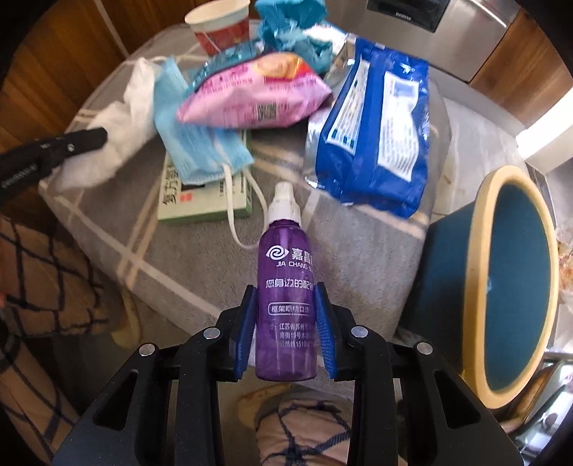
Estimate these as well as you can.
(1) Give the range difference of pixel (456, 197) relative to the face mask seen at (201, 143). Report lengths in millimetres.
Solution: Roughly 284 mm.
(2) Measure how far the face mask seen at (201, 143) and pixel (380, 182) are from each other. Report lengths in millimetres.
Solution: Roughly 125 mm.
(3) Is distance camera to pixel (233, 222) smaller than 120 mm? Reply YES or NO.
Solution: NO.
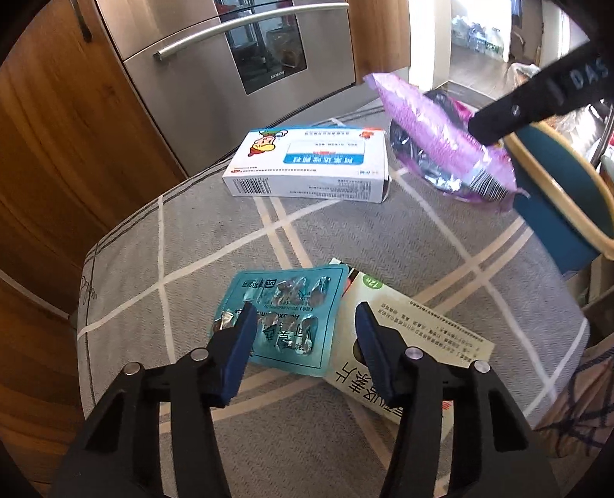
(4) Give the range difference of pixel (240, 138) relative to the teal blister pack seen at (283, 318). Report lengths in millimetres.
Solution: Roughly 370 mm.
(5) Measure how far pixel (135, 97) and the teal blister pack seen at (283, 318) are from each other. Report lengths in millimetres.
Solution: Roughly 442 mm.
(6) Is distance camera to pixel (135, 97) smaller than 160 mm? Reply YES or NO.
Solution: NO.
